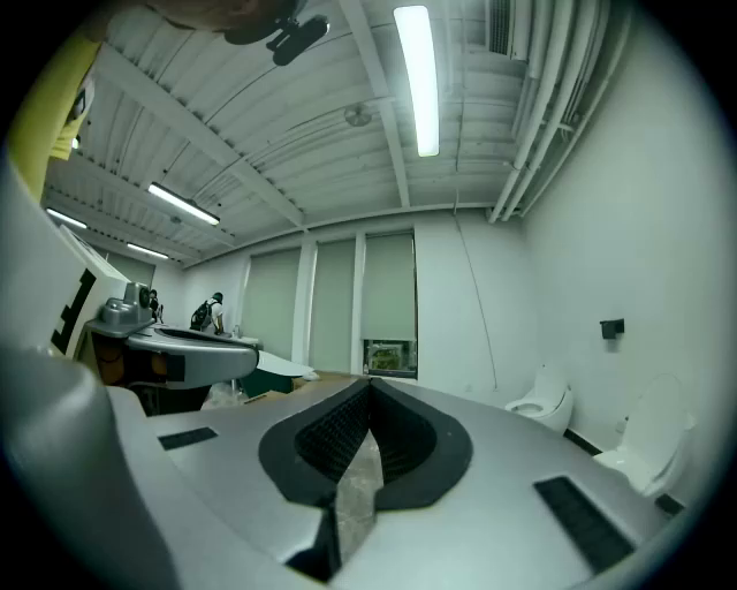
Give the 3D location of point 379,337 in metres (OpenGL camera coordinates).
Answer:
(0.135, -0.559, -2.251)

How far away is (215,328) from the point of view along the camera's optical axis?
2353mm

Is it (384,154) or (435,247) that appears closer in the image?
(384,154)

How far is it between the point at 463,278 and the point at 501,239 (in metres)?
0.792

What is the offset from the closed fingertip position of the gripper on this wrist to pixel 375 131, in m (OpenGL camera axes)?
(0.073, 1.628, -1.217)

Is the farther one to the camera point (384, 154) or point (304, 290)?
point (304, 290)

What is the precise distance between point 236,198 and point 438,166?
2.804 m

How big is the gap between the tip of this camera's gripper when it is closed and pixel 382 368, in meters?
2.472

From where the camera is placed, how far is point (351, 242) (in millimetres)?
2712

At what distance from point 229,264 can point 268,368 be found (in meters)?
2.895

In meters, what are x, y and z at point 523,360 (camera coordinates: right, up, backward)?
(1.799, -0.765, -1.570)

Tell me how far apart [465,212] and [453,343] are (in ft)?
5.880

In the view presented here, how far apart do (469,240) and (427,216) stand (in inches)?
26.56

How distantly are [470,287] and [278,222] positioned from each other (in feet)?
10.414

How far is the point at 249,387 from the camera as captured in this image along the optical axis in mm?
1800

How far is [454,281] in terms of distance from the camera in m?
2.021

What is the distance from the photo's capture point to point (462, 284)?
1.982 meters

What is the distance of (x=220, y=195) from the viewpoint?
1890 millimetres

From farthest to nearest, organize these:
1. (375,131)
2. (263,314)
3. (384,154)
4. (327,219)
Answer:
(263,314)
(327,219)
(384,154)
(375,131)

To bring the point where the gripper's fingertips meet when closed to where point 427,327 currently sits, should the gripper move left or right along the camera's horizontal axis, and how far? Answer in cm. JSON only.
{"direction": "right", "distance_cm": 70.9}

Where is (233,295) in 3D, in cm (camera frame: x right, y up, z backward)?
(-279.4, -2.0, -305.7)

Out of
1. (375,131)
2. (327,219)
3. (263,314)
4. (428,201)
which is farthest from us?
(263,314)

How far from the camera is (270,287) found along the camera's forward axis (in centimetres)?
299.4

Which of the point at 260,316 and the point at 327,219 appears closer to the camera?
the point at 327,219

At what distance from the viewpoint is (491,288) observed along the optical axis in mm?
1862

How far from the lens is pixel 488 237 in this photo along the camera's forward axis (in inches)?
77.87

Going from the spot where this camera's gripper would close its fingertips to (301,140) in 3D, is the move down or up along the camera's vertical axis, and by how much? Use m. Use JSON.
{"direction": "up", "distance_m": 1.634}
